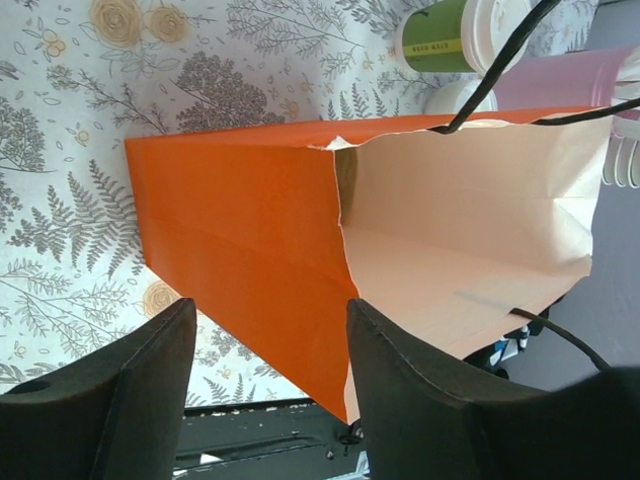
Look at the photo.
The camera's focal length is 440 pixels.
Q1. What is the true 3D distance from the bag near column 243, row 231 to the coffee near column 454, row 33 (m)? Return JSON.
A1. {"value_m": 0.341}

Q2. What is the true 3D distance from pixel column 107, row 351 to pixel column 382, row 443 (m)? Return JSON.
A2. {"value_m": 0.065}

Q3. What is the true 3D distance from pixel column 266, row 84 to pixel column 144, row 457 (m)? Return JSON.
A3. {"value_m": 0.385}

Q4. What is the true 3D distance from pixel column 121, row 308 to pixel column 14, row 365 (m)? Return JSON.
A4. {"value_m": 0.092}

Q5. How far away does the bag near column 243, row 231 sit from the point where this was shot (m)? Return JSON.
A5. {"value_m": 0.218}

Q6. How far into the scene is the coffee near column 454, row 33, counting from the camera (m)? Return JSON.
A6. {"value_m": 0.439}

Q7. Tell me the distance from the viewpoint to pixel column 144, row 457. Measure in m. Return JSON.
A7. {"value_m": 0.085}

